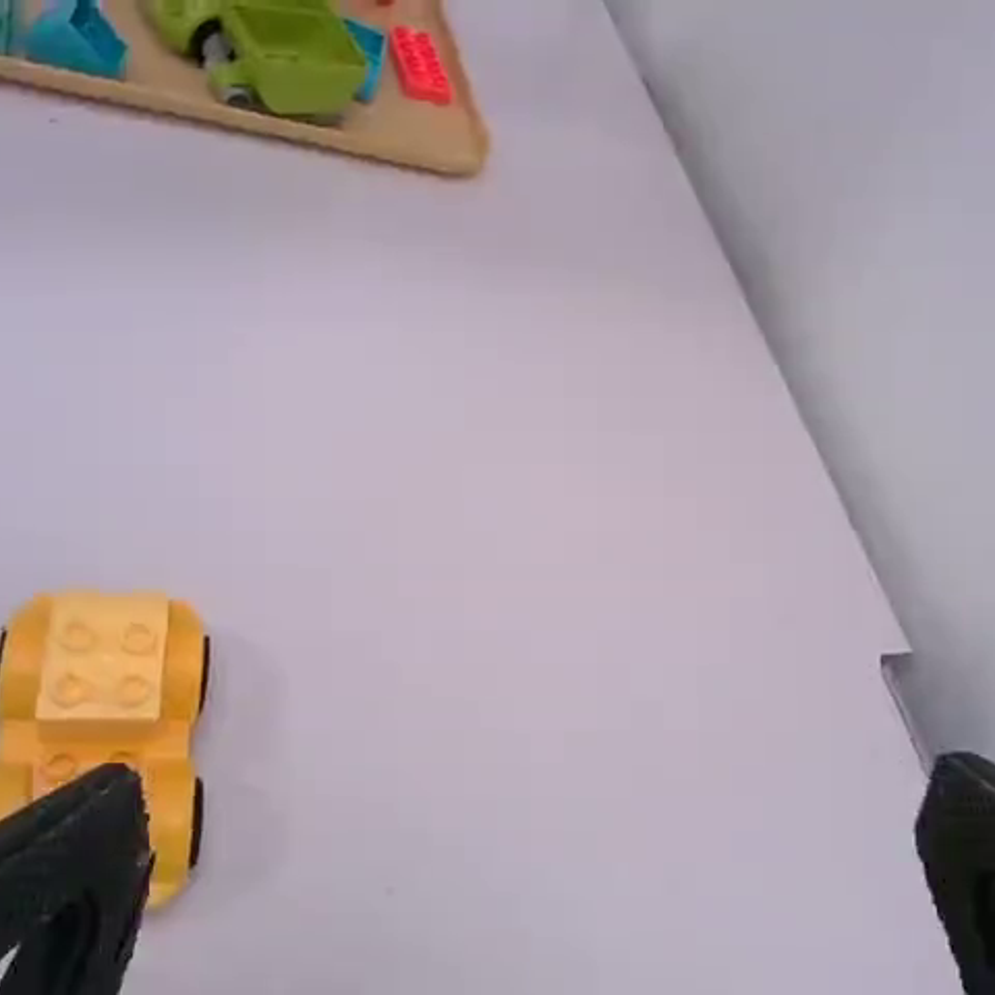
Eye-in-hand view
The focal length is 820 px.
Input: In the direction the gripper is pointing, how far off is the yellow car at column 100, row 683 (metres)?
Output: 0.116 m
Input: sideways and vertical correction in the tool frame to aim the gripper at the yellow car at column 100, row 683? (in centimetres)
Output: 12.6 cm left and 7.4 cm down
